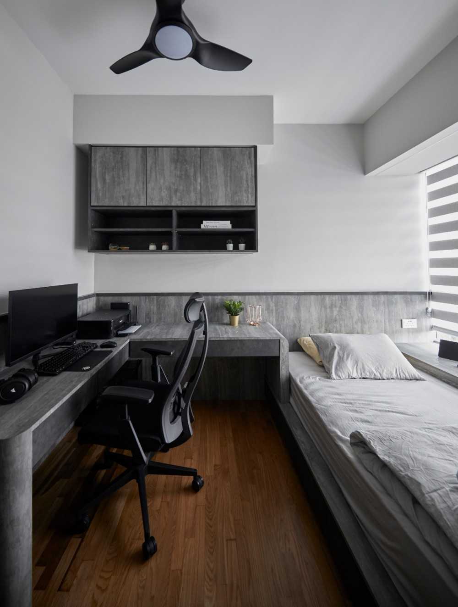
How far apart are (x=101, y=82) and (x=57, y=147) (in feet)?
2.16

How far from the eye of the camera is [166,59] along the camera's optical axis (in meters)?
2.27

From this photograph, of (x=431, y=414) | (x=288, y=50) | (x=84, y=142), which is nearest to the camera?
(x=431, y=414)

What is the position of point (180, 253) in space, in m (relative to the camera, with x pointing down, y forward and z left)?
(-0.46, 2.85, 0.44)

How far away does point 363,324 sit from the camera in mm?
3201

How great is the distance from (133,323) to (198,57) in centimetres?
204

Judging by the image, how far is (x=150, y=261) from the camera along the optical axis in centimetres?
314

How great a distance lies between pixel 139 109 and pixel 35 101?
0.87 metres

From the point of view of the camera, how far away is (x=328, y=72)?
240 cm

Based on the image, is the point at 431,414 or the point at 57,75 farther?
the point at 57,75

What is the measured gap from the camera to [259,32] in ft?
6.59

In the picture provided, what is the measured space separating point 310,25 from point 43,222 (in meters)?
2.19

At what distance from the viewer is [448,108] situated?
2.14 m

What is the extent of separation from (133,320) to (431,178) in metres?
3.23

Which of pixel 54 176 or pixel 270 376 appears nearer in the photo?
pixel 54 176

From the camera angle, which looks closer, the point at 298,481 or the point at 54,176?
the point at 298,481

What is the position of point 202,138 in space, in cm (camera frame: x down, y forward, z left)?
(-145, 275, 23)

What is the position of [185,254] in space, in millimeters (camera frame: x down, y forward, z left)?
(-489, 3143, 436)

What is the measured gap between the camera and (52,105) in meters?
2.34

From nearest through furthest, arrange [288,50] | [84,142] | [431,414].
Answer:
1. [431,414]
2. [288,50]
3. [84,142]

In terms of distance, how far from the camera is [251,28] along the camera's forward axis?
1.97 metres

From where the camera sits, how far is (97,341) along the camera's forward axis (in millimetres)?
2320

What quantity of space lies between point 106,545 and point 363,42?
332cm
